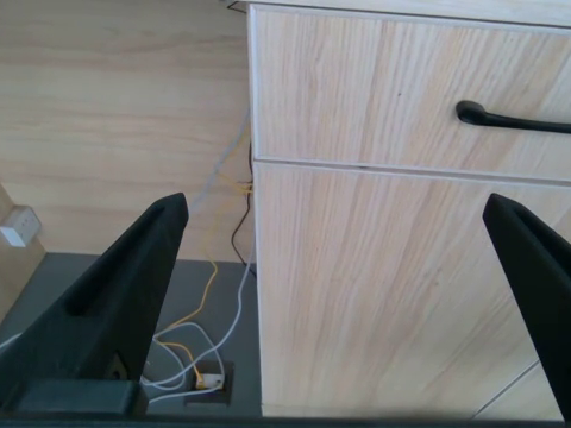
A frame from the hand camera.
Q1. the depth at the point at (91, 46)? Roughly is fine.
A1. 79 cm.

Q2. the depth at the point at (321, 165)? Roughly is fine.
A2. 35 cm.

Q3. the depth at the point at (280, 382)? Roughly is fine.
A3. 68 cm.

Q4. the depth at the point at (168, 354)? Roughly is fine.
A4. 104 cm.

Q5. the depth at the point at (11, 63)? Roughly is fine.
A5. 83 cm.

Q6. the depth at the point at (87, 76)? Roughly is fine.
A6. 83 cm.

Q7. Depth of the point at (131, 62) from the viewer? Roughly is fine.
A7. 80 cm.

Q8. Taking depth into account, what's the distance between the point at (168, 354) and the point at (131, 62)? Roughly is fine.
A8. 70 cm.

